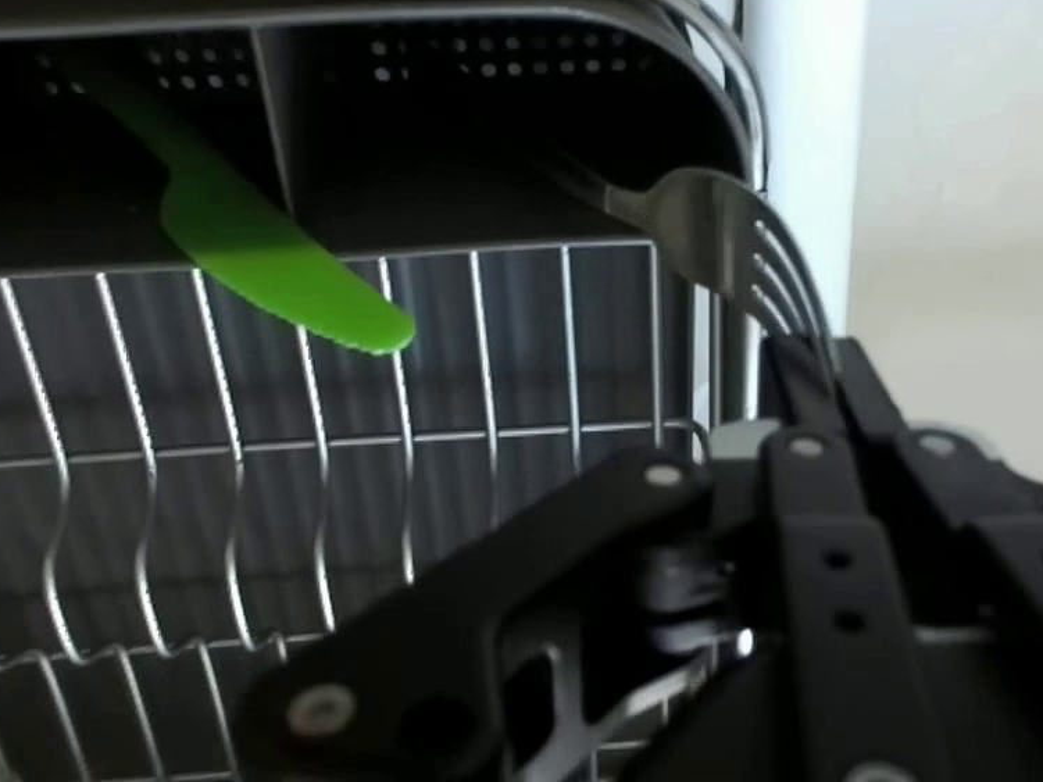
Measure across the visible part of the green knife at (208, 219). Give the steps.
Actual size ≈ 2.3 cm
Edges: (181, 251), (245, 178)
Size in pixels = √((245 - 181)² + (251 - 178)²) = 97 px
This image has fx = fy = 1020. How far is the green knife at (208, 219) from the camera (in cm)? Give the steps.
Distance from the camera = focal length × actual size / size in pixels = 1020 × 2.3 / 97 = 24.2 cm
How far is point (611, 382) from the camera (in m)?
0.371
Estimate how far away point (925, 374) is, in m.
0.635
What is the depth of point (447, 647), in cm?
9.2
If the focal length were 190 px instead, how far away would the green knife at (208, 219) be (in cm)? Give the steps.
Distance from the camera = focal length × actual size / size in pixels = 190 × 2.3 / 97 = 4.5 cm
